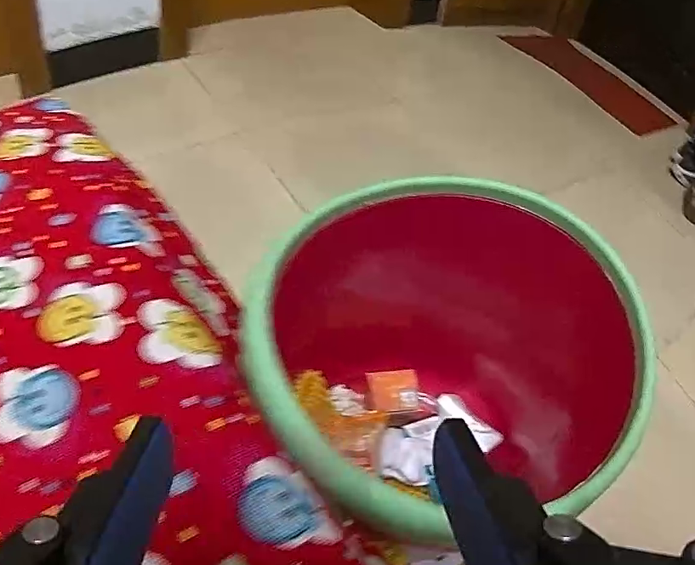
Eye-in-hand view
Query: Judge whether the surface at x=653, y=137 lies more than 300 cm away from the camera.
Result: no
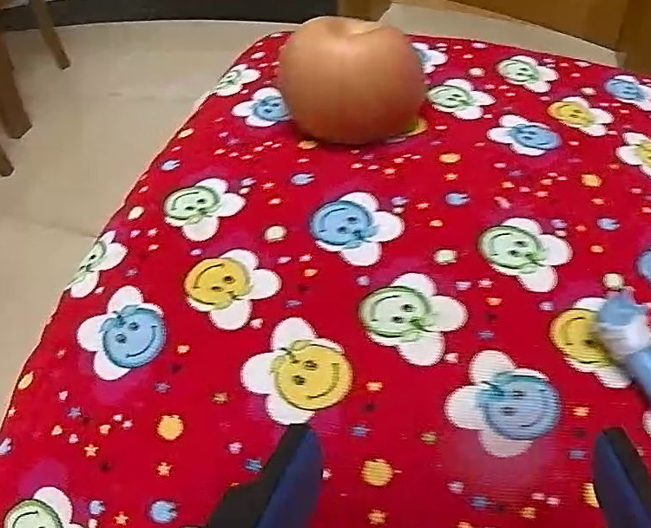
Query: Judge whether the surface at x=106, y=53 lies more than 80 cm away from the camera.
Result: yes
